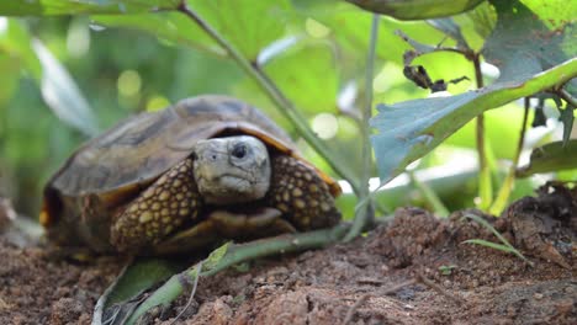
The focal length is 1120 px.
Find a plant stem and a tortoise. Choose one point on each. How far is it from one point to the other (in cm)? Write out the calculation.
Plant stem: pixel (366, 142), depth: about 58.5 cm
Tortoise: pixel (186, 184), depth: about 56.0 cm
Difference in the image plane: about 9.4 cm
Depth difference = 58.5 - 56.0 = 2.5 cm
Straight-line distance = sqrt(difference in the image plane^2 + depth difference^2) = sqrt(9.4^2 + 2.5^2) = 9.7 cm
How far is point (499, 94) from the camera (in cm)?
42.9
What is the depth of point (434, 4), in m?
0.49
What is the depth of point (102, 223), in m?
0.59
